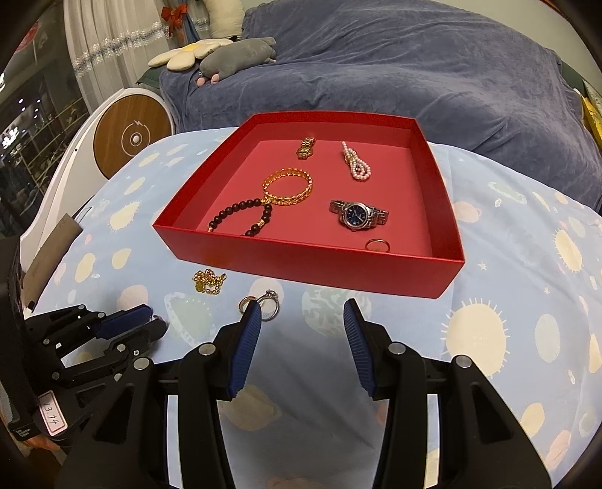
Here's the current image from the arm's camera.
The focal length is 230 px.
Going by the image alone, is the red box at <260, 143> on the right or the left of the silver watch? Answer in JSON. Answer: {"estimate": "left"}
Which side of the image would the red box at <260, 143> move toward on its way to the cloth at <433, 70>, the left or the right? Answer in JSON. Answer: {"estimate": "right"}
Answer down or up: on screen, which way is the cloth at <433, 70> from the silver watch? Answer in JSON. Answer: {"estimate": "up"}
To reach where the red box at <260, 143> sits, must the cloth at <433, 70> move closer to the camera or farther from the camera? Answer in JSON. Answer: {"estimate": "closer"}
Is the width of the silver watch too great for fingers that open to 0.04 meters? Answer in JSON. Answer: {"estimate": false}
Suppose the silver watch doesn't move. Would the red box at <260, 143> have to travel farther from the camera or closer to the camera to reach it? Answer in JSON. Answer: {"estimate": "closer"}
